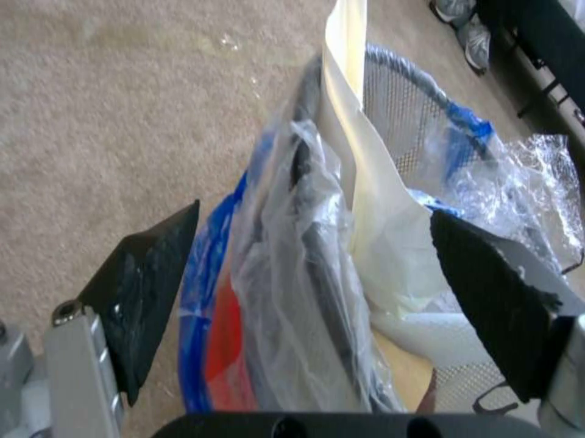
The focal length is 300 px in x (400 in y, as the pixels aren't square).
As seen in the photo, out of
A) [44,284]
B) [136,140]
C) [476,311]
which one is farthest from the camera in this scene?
[136,140]

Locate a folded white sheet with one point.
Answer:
(366,183)

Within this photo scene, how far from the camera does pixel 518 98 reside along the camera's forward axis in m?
1.720

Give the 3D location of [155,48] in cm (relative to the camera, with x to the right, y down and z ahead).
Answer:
(-21.9, -20.4, 46.9)

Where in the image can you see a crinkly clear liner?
(293, 243)

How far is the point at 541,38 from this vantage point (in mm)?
1491

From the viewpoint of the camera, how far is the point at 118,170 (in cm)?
35.9

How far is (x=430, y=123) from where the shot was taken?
0.809 feet

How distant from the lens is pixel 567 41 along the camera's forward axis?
4.686 ft

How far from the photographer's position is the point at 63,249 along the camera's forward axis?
0.298 meters

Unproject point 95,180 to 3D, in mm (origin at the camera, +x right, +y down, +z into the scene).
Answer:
(-229, -33, 341)

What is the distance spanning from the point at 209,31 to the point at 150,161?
27.0 centimetres

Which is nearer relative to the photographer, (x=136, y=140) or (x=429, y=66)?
(x=136, y=140)

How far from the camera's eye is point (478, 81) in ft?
4.681

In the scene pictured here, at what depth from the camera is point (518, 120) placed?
5.009ft

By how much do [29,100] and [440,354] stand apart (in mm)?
465

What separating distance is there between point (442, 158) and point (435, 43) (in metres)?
1.307

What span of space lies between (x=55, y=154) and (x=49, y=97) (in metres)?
0.066

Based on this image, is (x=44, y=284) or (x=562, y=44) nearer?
(x=44, y=284)
